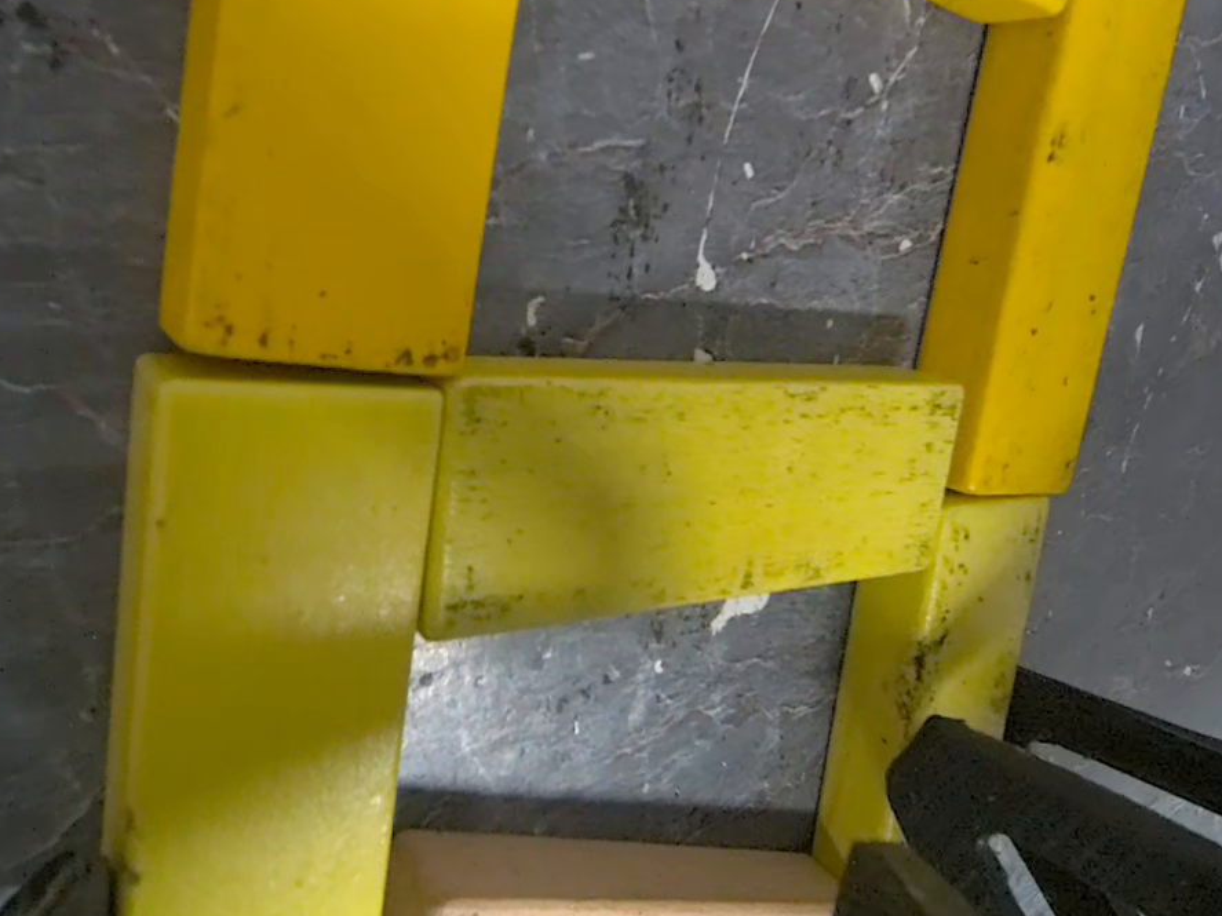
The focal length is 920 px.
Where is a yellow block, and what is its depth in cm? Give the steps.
Location: (278, 469)
Opposite edges: (109, 798), (390, 823)
Size in pixels = sqrt((390 - 109)^2 + (823 - 798)^2) = 282 px
Real size: about 3.0 cm
Depth = focal length * real size / size in pixels = 920 * 3.0 / 282 = 9.8 cm
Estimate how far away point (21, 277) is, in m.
0.090
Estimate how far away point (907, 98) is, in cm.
14.3
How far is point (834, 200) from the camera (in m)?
0.140
